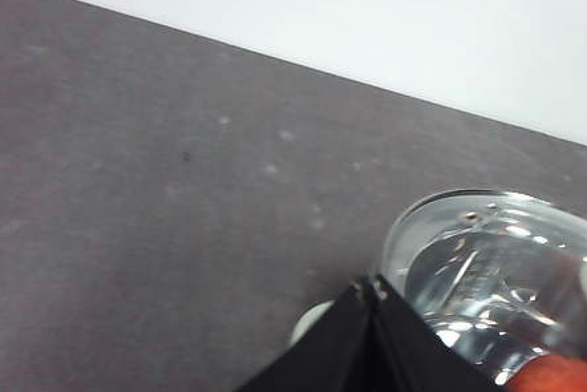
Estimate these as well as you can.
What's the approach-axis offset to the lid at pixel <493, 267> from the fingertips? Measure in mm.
208 millimetres

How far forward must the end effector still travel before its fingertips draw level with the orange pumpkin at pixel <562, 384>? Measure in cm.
12.5 centimetres

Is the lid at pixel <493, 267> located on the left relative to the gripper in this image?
No

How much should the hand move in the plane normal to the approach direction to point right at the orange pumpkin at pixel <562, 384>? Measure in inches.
Right 3.7 inches / down 5.0 inches

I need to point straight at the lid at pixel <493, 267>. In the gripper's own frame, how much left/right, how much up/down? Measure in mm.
Right 75 millimetres / down 110 millimetres

